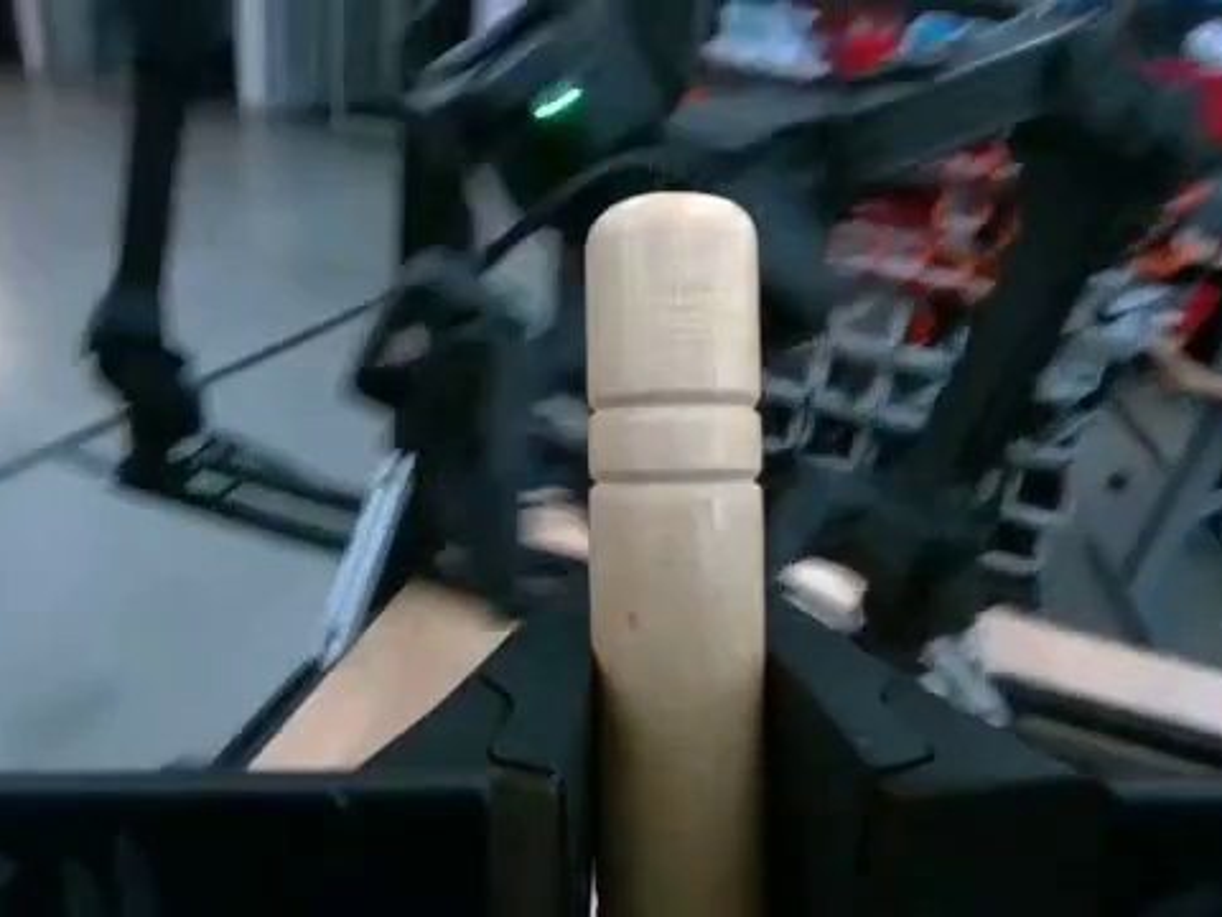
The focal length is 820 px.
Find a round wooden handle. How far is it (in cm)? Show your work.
Pixel: (670, 587)
Edge pixels: (589, 555), (765, 555)
Span in pixels = 765 - 589 = 176 px
Real span ≈ 1.7 cm
Depth = focal length · real span / span in pixels = 820 · 1.7 / 176 = 7.9 cm
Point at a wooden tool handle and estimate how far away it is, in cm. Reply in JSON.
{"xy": [670, 383], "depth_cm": 7.5}
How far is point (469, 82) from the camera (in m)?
0.28
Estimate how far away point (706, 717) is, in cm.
7.4
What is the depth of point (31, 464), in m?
2.24
